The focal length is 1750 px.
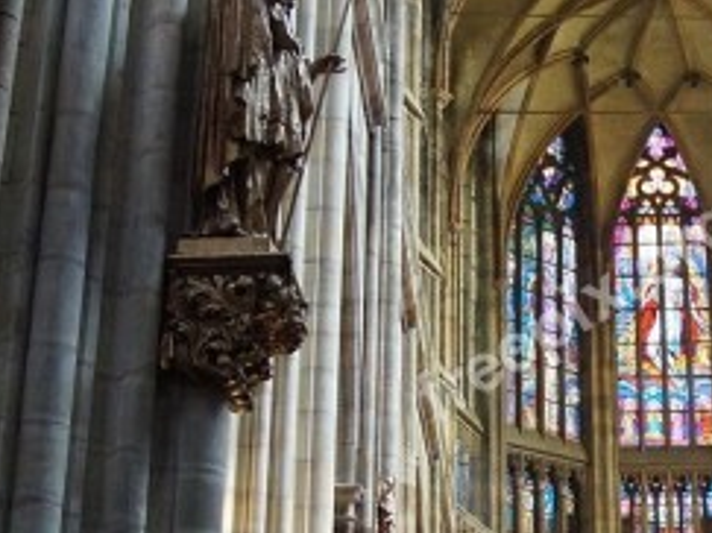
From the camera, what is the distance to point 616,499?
35.0 m

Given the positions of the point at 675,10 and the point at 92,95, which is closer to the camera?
the point at 92,95

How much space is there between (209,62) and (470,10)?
27581 millimetres

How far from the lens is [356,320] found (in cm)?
1590

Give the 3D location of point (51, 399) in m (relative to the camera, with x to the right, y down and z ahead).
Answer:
(-1.12, 0.51, 6.84)

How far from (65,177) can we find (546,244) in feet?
101

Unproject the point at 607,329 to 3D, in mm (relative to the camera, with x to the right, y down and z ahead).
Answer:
(5260, 1294, 36599)

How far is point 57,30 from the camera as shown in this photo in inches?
299

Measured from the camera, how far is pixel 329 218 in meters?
13.3

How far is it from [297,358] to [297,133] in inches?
196

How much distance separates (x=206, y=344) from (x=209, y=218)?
0.57m

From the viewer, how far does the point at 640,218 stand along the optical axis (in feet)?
124

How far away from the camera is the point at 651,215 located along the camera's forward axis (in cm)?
3789

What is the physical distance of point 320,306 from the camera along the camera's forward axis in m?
13.1

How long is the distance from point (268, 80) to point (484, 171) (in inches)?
1165

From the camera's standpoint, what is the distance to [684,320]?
36835 millimetres

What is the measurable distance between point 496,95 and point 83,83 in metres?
28.0

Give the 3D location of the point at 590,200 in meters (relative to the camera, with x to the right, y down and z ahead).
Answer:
(5.08, -1.46, 38.11)

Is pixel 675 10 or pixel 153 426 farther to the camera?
pixel 675 10

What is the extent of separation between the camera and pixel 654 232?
124 feet
